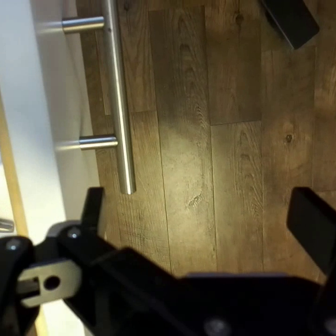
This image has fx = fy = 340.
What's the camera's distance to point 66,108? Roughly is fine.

0.20 m

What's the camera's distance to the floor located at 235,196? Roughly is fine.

1.08 m

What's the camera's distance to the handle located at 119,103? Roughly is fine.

0.23 m

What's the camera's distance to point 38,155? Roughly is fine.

0.16 m

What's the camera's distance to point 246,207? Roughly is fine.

1.09 m

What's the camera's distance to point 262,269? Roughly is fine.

1.15 m

